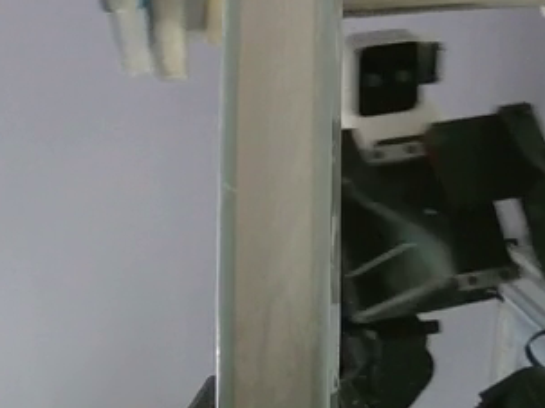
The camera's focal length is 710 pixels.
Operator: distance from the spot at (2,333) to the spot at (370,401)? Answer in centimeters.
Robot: 50.4
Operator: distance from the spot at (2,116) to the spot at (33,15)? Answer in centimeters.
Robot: 10.5
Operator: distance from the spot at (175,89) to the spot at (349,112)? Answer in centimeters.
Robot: 38.0
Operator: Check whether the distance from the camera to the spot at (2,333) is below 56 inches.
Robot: yes
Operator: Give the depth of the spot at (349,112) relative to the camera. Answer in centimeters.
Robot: 40.8
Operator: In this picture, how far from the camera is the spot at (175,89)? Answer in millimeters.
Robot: 753
